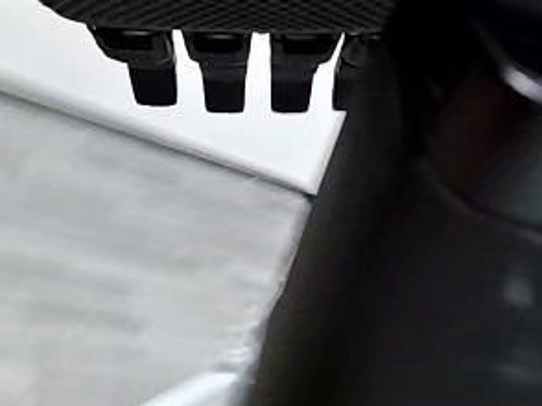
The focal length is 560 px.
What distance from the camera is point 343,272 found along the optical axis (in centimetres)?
6.9

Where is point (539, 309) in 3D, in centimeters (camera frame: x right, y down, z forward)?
(2.9, 1.1, 6.1)

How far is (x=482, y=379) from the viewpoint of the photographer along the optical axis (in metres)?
0.068

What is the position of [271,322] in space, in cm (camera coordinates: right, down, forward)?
(0.0, 1.8, 8.7)

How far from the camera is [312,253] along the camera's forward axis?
0.248ft

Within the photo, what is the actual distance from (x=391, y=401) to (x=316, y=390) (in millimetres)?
10

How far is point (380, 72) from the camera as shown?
0.202 feet

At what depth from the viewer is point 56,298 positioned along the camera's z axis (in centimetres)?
109.8

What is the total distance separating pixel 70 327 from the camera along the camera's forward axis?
1.058m

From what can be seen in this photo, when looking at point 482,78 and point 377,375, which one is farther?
point 377,375

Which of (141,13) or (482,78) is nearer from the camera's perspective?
(482,78)

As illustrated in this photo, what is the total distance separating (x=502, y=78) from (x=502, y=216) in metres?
0.014

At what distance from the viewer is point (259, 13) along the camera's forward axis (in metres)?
0.075

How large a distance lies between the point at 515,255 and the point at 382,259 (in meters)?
0.014

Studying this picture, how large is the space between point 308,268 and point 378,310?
13mm

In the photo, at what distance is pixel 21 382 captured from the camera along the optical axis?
0.907m

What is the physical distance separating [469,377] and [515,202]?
2.5cm

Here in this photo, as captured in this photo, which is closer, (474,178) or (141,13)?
(474,178)

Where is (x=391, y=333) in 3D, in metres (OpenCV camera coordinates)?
(0.015, 0.015, 0.068)

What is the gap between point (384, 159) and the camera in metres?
0.062
